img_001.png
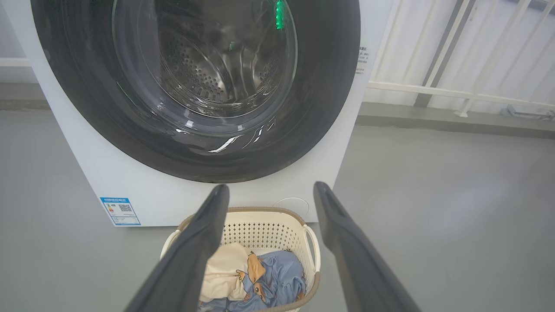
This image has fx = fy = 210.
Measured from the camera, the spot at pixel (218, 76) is 41.1 centimetres away.
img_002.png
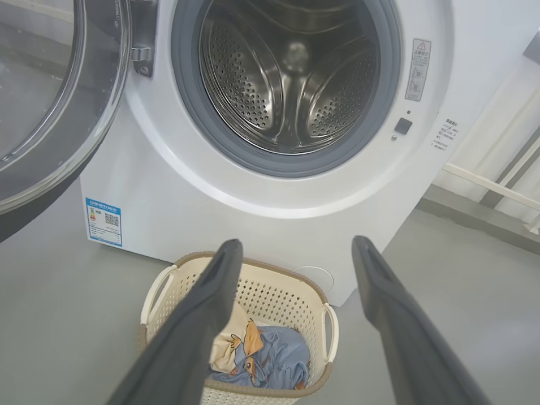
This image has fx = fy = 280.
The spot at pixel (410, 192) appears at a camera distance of 45.1 centimetres.
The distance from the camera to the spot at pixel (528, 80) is 100.8 centimetres.
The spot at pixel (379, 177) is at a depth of 45.5 centimetres.
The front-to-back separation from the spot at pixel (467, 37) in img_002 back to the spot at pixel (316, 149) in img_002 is 15.0 centimetres.
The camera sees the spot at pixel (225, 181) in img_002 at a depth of 50.2 centimetres.
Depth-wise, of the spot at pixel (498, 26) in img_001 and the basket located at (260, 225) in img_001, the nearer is the basket located at (260, 225) in img_001.
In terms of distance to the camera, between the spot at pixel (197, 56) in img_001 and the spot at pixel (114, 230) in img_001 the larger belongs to the spot at pixel (114, 230) in img_001.
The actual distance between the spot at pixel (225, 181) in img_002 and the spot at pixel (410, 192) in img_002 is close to 31.7 centimetres.
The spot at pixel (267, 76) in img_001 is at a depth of 40.2 centimetres.
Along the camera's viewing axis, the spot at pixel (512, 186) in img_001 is 90.6 centimetres out.
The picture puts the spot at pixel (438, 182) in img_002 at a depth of 140.6 centimetres.
